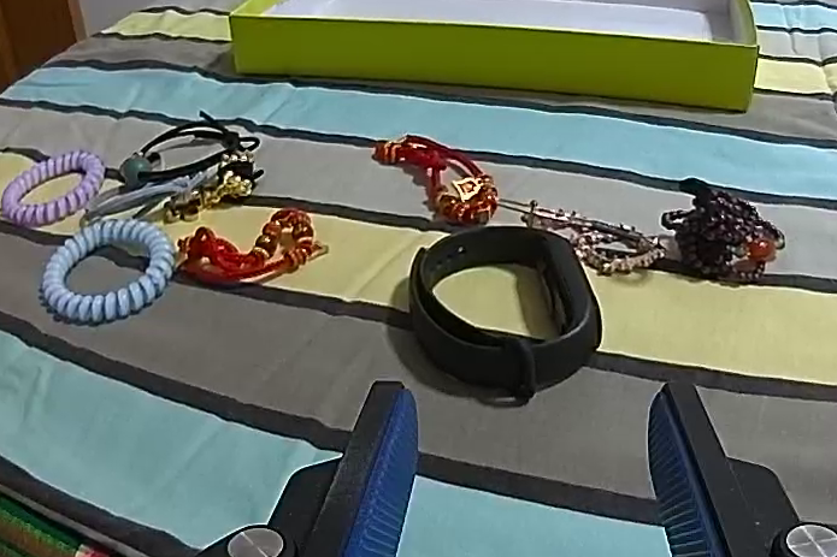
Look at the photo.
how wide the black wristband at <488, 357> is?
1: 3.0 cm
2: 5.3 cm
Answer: 2
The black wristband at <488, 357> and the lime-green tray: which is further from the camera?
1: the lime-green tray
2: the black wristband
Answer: 1
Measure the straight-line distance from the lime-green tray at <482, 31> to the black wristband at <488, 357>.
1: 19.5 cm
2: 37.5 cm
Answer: 1
